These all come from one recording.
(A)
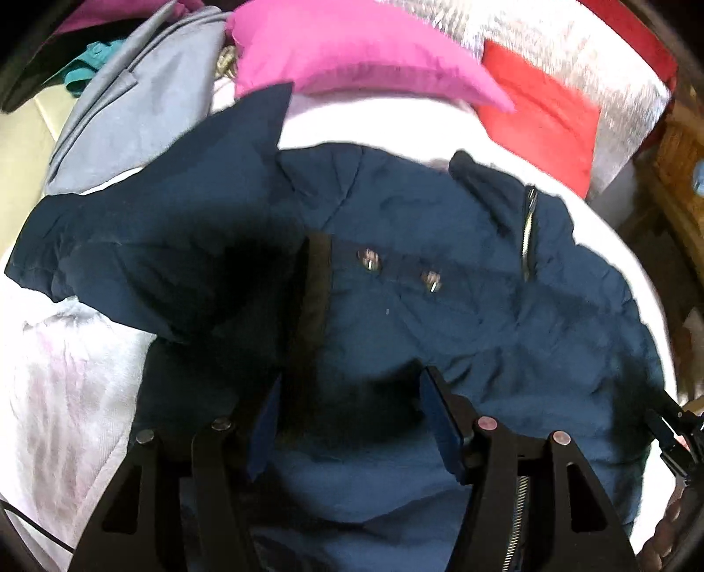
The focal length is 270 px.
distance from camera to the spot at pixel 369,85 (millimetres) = 249
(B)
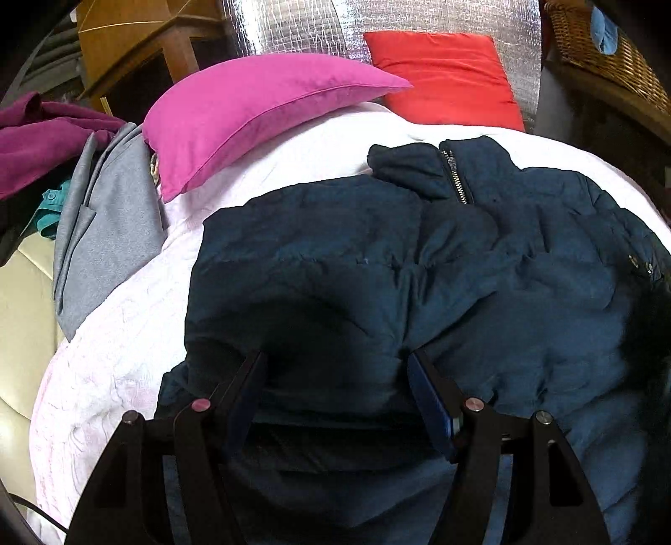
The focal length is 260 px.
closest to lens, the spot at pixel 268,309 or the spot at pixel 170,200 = spot at pixel 268,309
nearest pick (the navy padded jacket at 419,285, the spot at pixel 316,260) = navy padded jacket at 419,285
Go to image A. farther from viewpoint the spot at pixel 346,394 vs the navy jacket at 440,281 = navy jacket at 440,281
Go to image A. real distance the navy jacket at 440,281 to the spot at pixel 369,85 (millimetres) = 266
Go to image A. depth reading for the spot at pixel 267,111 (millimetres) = 124
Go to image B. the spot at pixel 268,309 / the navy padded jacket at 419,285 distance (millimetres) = 78
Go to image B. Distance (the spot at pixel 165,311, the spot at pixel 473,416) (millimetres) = 260
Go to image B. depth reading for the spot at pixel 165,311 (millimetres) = 216
